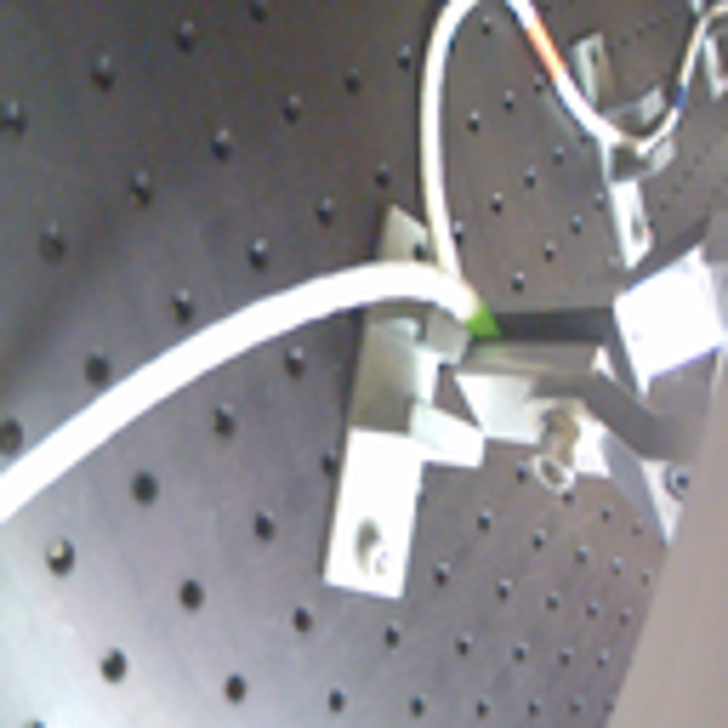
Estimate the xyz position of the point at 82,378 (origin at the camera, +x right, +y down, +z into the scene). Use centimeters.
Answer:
(-6.5, 0.3, 13.0)

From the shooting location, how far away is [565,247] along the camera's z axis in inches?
9.71

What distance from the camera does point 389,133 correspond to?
0.188 metres

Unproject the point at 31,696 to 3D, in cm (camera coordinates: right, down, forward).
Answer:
(-7.7, 5.9, 11.9)

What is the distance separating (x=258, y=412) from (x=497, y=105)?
13.4 centimetres

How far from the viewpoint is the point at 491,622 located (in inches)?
8.40

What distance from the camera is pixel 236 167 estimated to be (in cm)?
15.6

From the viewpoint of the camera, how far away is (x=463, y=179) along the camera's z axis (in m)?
0.209

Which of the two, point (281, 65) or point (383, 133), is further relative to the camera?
point (383, 133)

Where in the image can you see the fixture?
(395, 469)

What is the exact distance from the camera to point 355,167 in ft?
0.589

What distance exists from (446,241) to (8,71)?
0.451 feet

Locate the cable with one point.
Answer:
[218, 338]

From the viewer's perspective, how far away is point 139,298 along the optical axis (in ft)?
0.457

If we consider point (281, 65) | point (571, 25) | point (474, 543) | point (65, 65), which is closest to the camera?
point (65, 65)

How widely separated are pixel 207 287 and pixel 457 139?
0.343 ft

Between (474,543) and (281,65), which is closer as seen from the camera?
(281,65)

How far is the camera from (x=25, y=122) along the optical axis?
0.123 meters

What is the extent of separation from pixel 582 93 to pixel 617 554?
0.550 feet
